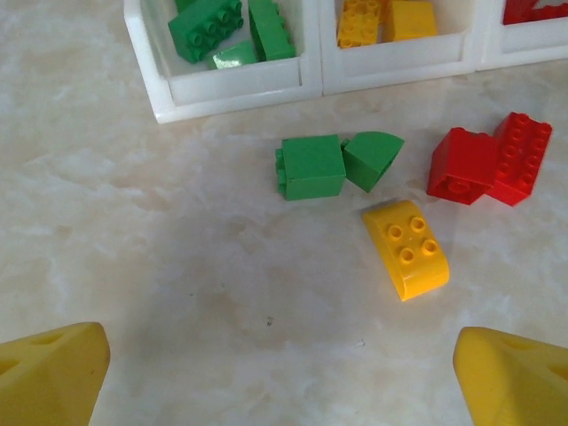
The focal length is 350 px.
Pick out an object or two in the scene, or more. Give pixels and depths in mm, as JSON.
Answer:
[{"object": "bench", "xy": [133, 248], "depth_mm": 238}, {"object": "tray", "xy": [240, 89], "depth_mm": 242}]

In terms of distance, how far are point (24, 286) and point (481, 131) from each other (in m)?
0.351

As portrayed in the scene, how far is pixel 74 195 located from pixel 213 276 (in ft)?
0.396

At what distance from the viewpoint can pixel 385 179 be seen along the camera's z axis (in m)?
0.258

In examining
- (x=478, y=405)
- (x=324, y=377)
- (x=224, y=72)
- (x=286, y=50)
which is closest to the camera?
(x=478, y=405)

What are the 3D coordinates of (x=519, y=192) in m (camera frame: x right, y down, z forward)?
(0.164, -0.016, 0.234)

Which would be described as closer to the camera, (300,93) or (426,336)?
(426,336)

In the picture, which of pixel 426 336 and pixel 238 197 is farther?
pixel 238 197

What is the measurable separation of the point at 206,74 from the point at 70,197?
0.434ft

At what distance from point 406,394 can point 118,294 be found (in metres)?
0.189

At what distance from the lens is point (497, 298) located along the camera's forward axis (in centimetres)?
22.6

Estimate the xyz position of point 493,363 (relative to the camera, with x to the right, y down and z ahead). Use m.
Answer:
(0.049, 0.034, 0.079)

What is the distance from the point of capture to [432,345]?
215mm

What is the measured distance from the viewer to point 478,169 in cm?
22.6

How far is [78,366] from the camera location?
8.2cm

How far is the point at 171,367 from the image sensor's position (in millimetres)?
210

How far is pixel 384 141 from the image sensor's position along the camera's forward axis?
0.233m

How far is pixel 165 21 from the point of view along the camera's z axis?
291 mm
